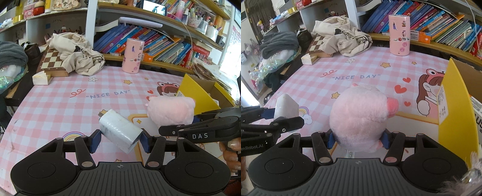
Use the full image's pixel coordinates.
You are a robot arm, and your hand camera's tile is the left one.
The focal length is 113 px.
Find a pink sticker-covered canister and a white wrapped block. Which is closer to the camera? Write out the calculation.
Pink sticker-covered canister: at (132, 55), depth ≈ 47.5 cm
White wrapped block: at (119, 131), depth ≈ 12.2 cm
Comparison: 12.2 < 47.5
Closer to the camera: white wrapped block
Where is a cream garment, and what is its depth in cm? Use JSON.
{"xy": [75, 52], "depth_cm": 40.1}
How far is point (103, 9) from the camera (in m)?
0.46
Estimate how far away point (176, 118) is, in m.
0.17
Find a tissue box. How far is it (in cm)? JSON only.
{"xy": [40, 78], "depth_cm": 34.9}
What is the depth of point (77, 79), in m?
0.42
